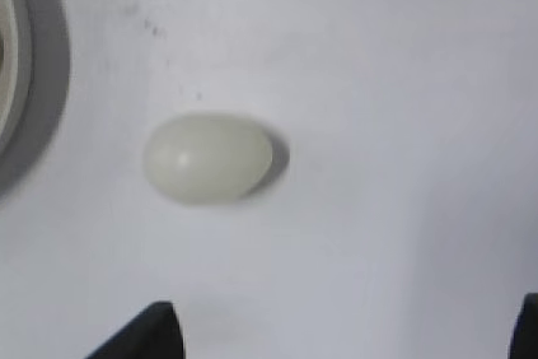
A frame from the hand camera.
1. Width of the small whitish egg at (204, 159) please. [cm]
Approximately 5.7 centimetres.
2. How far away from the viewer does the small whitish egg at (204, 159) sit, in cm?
Approximately 27.0 centimetres.
